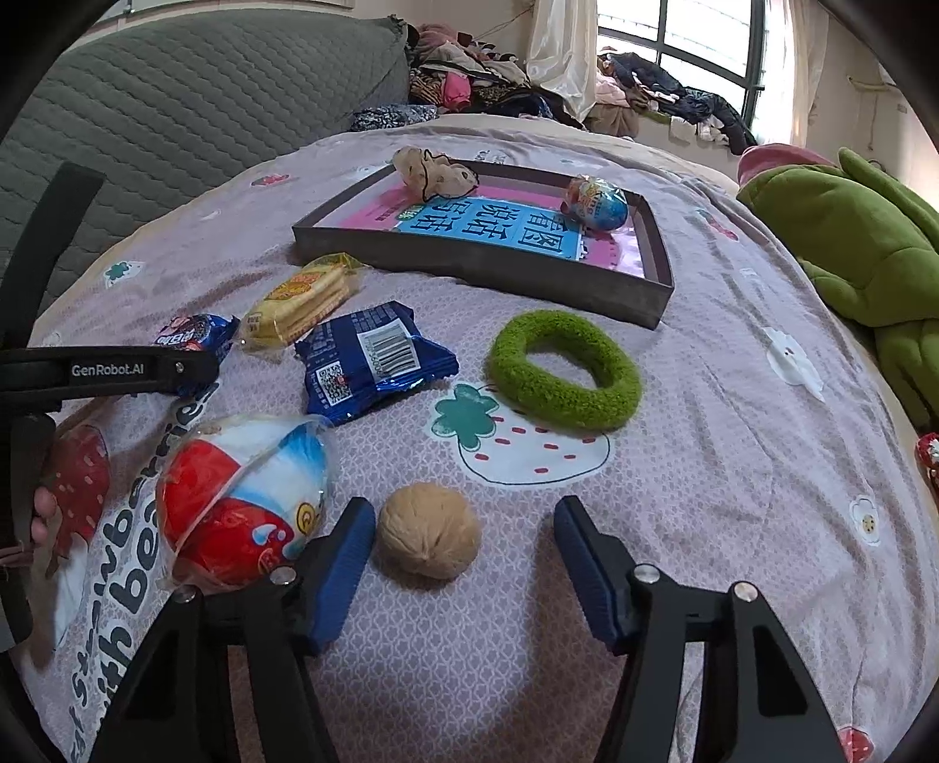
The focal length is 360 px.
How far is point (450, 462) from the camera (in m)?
0.138
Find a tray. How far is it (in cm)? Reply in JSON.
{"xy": [482, 264], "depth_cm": 23.5}
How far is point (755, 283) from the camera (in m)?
0.281
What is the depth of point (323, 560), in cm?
7.9
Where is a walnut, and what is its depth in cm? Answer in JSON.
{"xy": [429, 538], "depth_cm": 9.3}
